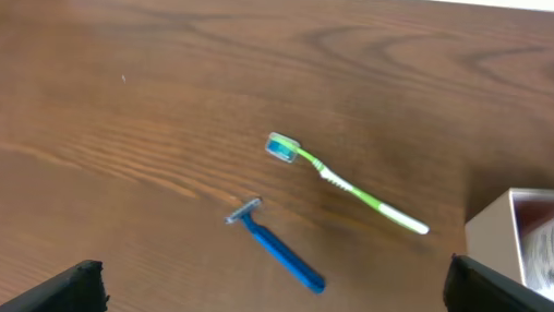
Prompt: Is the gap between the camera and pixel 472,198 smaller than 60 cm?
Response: yes

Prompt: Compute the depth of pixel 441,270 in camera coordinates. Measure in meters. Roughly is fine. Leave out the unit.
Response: 0.33

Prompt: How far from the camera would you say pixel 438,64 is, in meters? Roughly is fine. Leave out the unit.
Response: 0.44

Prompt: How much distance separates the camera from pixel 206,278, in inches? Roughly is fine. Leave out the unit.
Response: 14

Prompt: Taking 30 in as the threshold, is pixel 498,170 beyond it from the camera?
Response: no

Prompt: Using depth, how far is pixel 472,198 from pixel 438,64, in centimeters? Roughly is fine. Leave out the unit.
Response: 17

